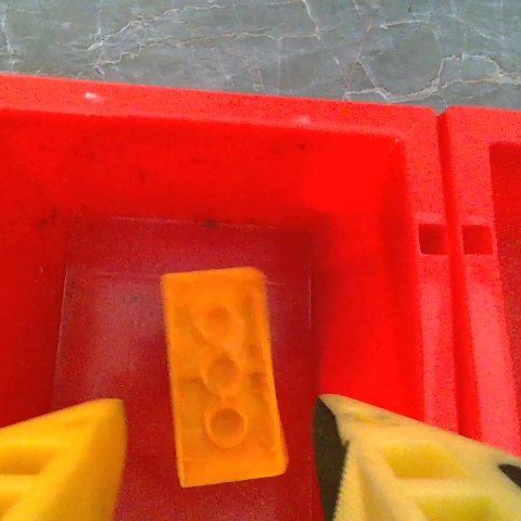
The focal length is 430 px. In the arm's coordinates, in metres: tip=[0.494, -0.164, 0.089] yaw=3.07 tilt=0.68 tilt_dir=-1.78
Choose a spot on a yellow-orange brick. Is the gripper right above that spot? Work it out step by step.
Yellow-orange brick: pixel (224, 375)
Spot straight below the gripper: (207, 407)
Offset right in the picture: about 0.004 m
Offset up in the picture: about 0.008 m
Picture right, in the arm's axes = (cos(yaw), sin(yaw)) = (cos(3.07), sin(3.07)) = (-0.997, 0.072)
Picture up, in the arm's axes = (-sin(yaw), cos(yaw)) = (-0.072, -0.997)
Move = offset right * picture right + offset up * picture up = 0.004 * (-0.997, 0.072) + 0.008 * (-0.072, -0.997) = (-0.005, -0.008) m
Target = tip + move = (0.494, -0.164) + (-0.005, -0.008) = (0.489, -0.172) m
Distance to move = sqrt((-0.005)^2 + (-0.008)^2) = 0.009 m
Lined up (within 0.02 m)? 0.009 < 0.02, so yes
